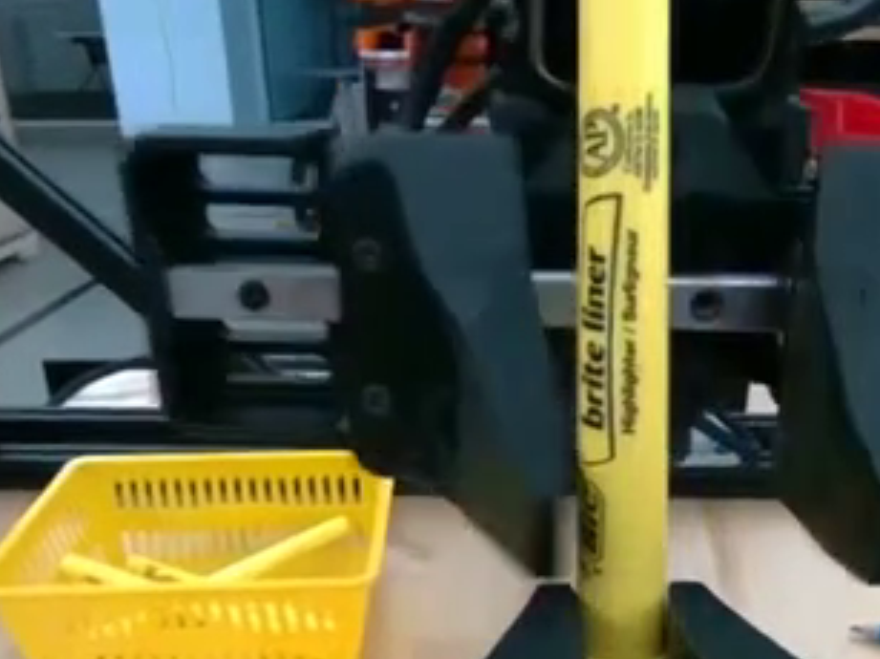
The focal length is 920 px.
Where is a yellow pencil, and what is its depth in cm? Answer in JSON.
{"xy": [617, 290], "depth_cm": 9.8}
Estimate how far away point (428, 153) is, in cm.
14.7
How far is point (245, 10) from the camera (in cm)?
473.0
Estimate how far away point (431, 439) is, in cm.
16.0
